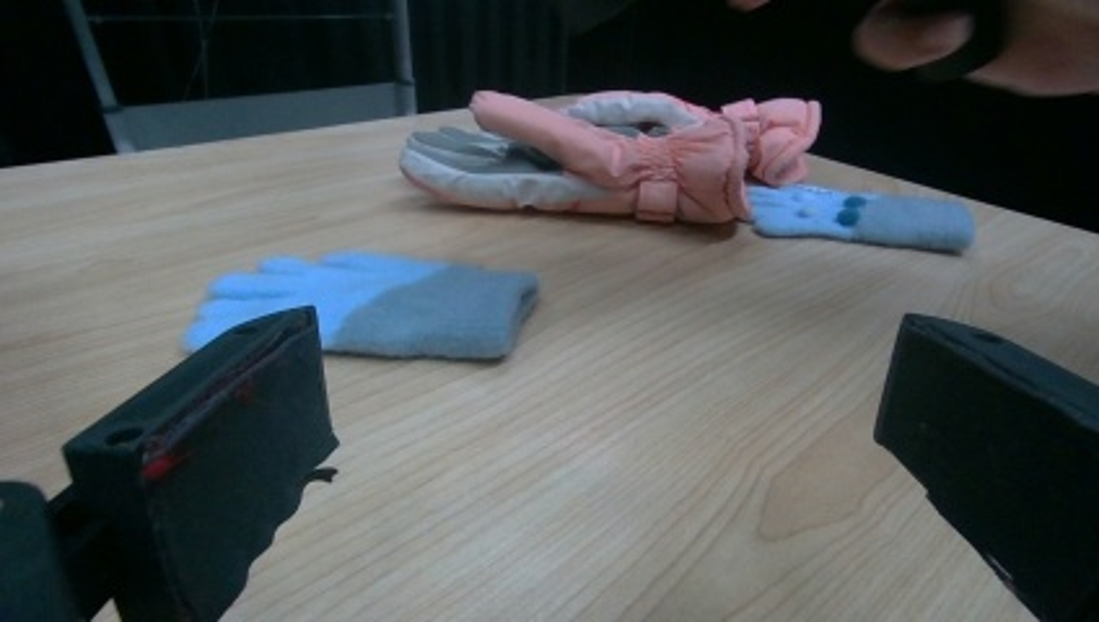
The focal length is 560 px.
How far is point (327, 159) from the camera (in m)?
0.41
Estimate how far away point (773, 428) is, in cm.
18.8
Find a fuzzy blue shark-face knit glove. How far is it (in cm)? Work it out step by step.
Position in the image: (405, 307)
Endpoints: (210, 298), (531, 311)
Apparent size = sqrt((531 - 210)^2 + (311 - 298)^2) = 321 px
Physical size: about 13.4 cm
Depth = focal length * physical size / apparent size = 560 * 13.4 / 321 = 23.4 cm
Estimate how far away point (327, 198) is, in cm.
34.6
